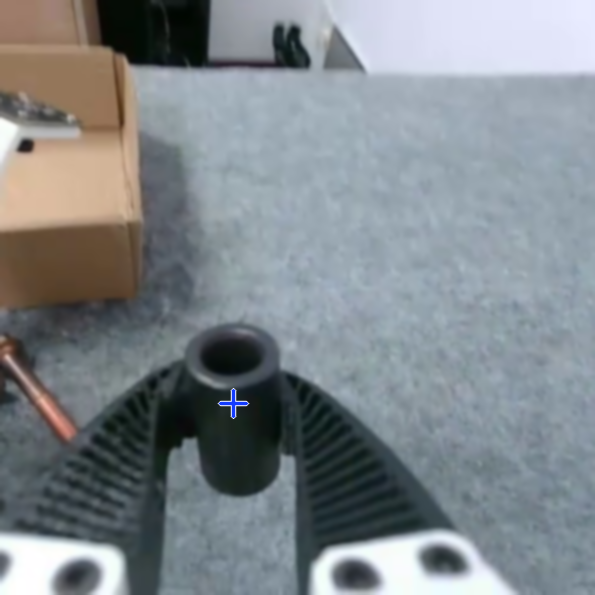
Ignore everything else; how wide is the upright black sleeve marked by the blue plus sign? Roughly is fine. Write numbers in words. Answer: two centimetres
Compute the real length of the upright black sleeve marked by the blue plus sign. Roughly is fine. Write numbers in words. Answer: four centimetres
